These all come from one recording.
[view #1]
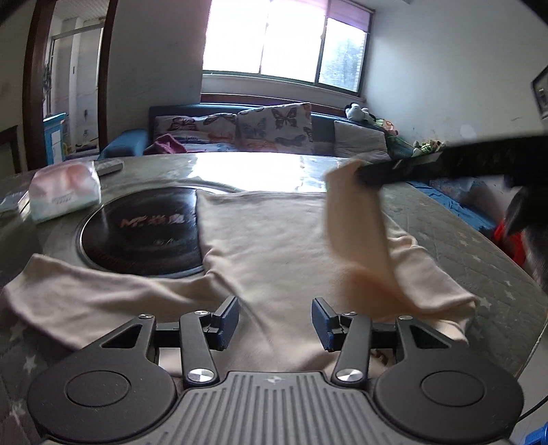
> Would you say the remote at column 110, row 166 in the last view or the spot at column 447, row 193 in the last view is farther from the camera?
The farther one is the spot at column 447, row 193 in the last view.
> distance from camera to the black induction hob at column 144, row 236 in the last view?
Looks like 275 mm.
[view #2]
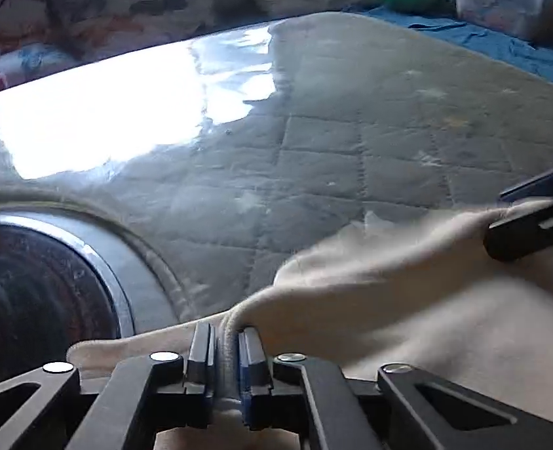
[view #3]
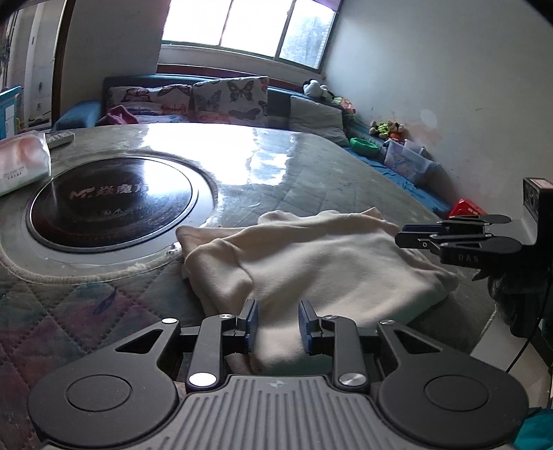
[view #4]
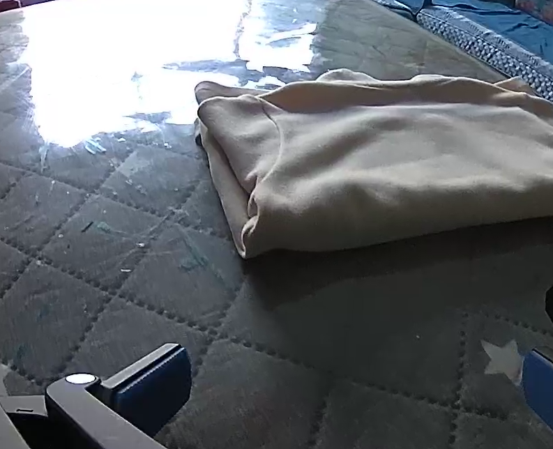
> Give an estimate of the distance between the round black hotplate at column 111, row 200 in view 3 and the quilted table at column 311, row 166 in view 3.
378 mm
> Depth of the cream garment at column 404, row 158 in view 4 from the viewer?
It's about 279 mm away.
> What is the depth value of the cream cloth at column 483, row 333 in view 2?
The cream cloth at column 483, row 333 in view 2 sits about 174 mm away.
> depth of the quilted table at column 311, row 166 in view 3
Depth: 502 mm.
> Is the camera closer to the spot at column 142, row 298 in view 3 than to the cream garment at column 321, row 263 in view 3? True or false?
True.
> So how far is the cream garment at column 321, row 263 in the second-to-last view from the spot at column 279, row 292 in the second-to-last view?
Approximately 55 mm.
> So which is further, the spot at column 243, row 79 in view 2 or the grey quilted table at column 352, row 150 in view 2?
The spot at column 243, row 79 in view 2 is deeper.
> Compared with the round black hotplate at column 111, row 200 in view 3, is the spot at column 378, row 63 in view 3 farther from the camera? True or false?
True.
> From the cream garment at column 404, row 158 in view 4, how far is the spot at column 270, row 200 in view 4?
That's roughly 94 mm.
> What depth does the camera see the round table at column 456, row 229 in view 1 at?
It's 424 mm away.
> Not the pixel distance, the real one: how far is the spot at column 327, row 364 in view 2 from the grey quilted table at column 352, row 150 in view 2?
Looks like 228 mm.
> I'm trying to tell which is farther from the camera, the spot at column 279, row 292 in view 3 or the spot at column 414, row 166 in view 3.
I think the spot at column 414, row 166 in view 3.
